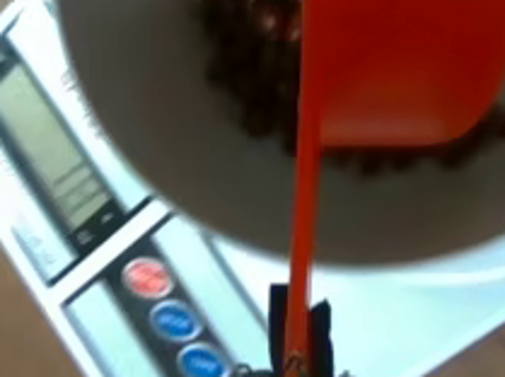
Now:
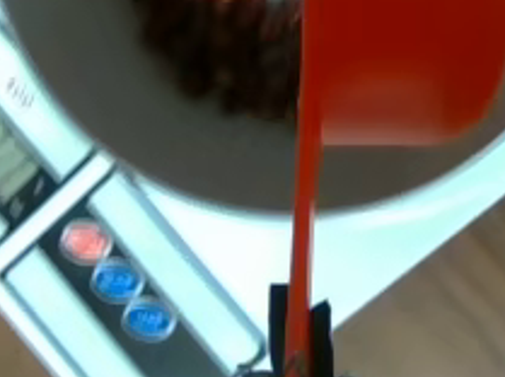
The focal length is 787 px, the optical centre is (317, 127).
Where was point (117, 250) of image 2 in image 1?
[177, 290]
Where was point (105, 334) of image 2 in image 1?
[158, 372]
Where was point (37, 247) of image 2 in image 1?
[101, 279]
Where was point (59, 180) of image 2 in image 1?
[126, 213]
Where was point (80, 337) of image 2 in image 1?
[136, 375]
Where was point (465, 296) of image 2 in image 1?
out of view
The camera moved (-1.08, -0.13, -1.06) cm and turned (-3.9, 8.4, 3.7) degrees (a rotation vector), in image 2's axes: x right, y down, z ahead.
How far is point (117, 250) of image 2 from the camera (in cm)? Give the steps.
In image 1: (177, 290)
Lens distortion: small
With the camera's turn undone = (177, 290) rotated by (3.9, -8.4, -3.7) degrees = (66, 252)
Parallax in x = 66 - 117 = -51 px
Pixels from centre = 66 - 317 = -251 px
Depth = (focal length * move right - pixels from centre * move ahead) / parallax = (787 * (-1.08) - (-251) * (-1.06)) / (-51) = (-849.96 - 266.06) / (-51) = -1116.02 / (-51) = 21.9 cm
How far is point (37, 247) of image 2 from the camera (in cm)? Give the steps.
In image 1: (101, 279)
Lens distortion: small
With the camera's turn undone = (101, 279) rotated by (3.9, -8.4, -3.7) degrees = (-17, 248)
Parallax in x = -17 - 37 = -54 px
Pixels from centre = -17 - 317 = -334 px
Depth = (focal length * move right - pixels from centre * move ahead) / parallax = (787 * (-1.08) - (-334) * (-1.06)) / (-54) = (-849.96 - 354.04) / (-54) = -1204 / (-54) = 22.3 cm
